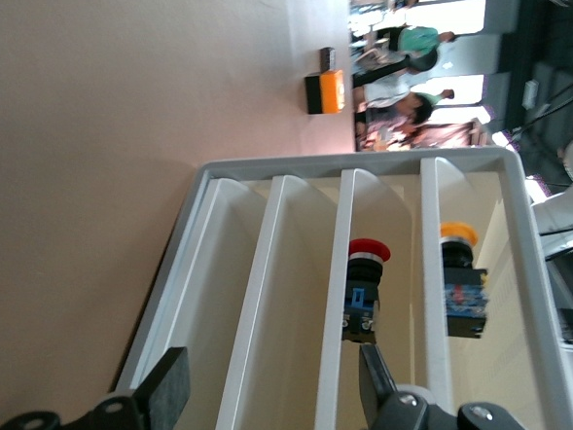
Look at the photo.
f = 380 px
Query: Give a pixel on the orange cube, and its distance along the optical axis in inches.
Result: (326, 90), 29.9 inches
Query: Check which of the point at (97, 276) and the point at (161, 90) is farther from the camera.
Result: point at (161, 90)
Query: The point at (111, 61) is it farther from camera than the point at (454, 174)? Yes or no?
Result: No
